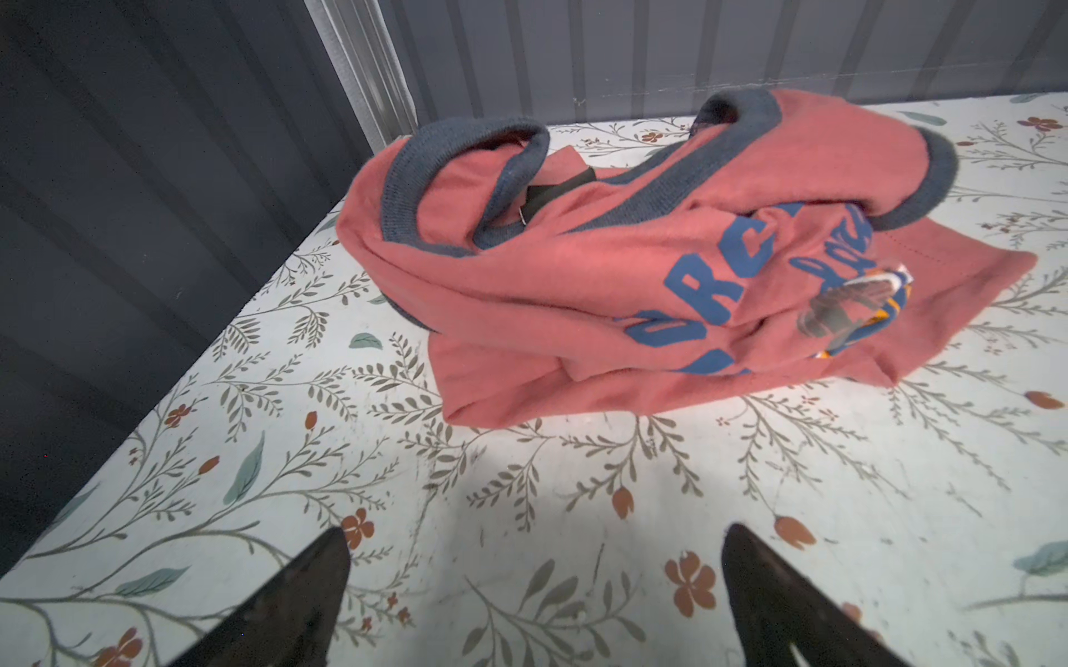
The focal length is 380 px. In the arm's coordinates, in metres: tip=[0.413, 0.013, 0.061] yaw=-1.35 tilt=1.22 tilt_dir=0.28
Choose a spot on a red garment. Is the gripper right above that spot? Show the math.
Red garment: pixel (676, 288)
Spot straight below the gripper: (554, 591)
Offset right in the picture ≈ 0.053 m
Offset up in the picture ≈ 0.073 m
Picture right, in the arm's axes = (cos(yaw), sin(yaw)) = (cos(-1.35), sin(-1.35)) = (0.219, -0.976)
Picture up, in the arm's axes = (-sin(yaw), cos(yaw)) = (0.976, 0.219)
Move = offset right × picture right + offset up × picture up = 0.053 × (0.219, -0.976) + 0.073 × (0.976, 0.219) = (0.083, -0.036) m
Goal = tip + move = (0.413, 0.013) + (0.083, -0.036) = (0.496, -0.023) m
Length of the move = √(0.083² + (-0.036)²) = 0.090 m
Lined up (within 0.02 m)? 0.090 ≥ 0.02, so no
